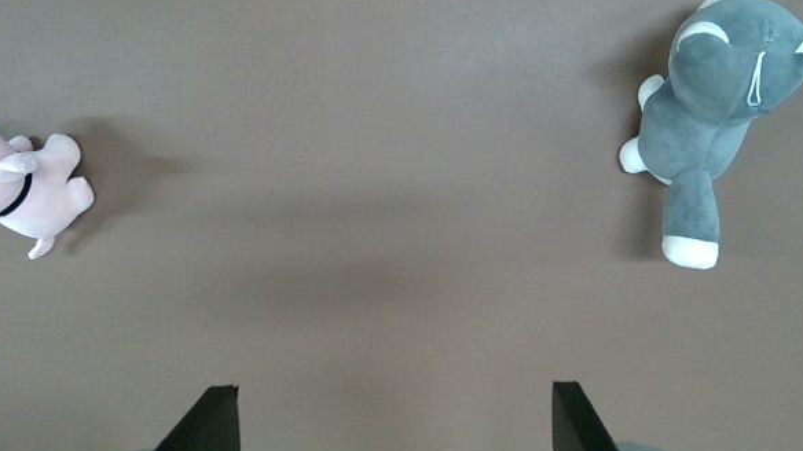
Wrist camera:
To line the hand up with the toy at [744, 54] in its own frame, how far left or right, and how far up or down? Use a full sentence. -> It's 28.3 centimetres to the right and 14.8 centimetres up in the gripper's frame.
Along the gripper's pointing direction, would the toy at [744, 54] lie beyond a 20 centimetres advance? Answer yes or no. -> Yes.
